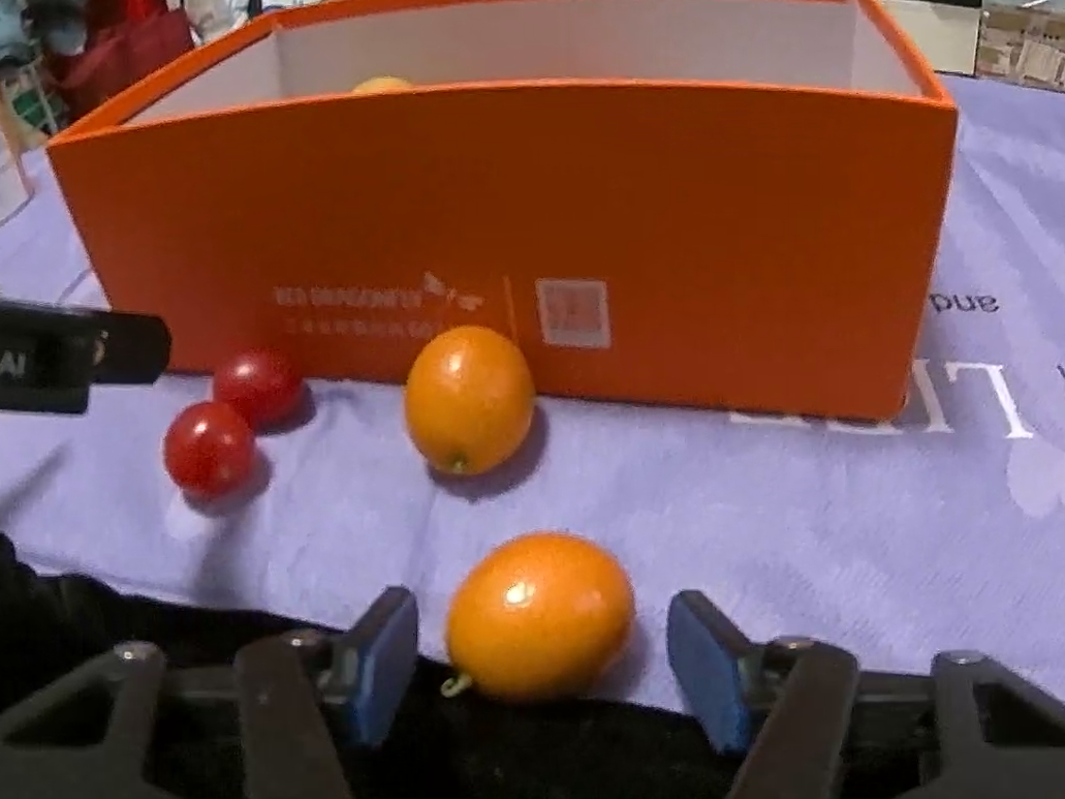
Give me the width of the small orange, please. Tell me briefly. About 3.6 cm.
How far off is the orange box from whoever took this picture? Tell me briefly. 20.3 cm from the camera.
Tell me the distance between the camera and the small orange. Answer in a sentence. The depth is 20.5 cm.
